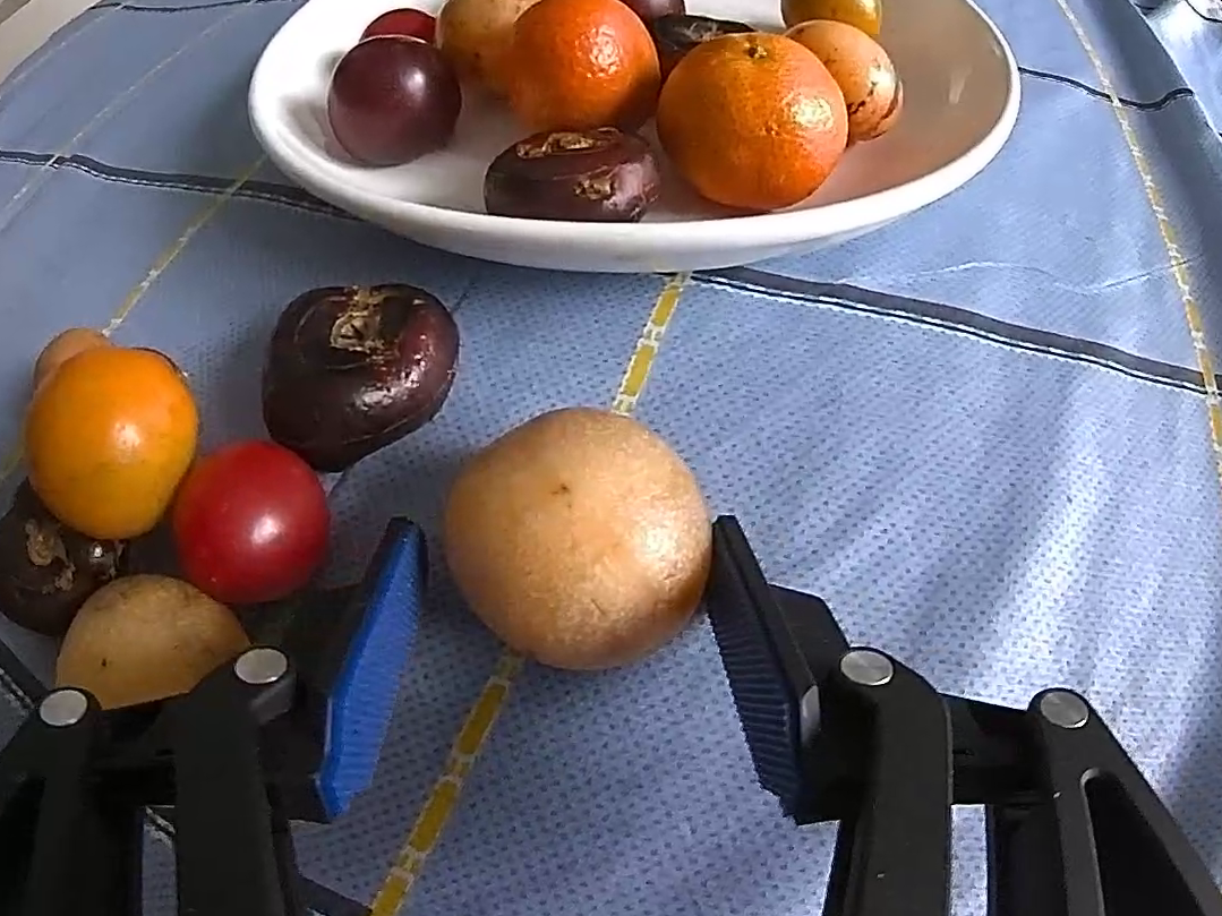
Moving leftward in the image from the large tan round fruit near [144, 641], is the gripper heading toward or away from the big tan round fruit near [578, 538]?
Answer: away from
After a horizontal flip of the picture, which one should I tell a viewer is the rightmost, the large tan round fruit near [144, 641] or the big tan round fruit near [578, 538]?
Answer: the large tan round fruit
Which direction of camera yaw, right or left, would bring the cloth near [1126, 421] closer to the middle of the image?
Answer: right
